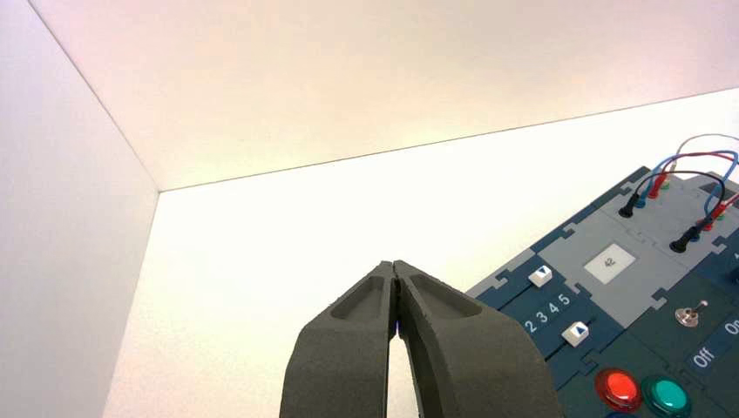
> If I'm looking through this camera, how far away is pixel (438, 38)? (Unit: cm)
46.6 cm.
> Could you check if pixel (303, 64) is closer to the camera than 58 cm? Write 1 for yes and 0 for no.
1
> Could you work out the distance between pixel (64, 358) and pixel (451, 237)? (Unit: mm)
399 mm.
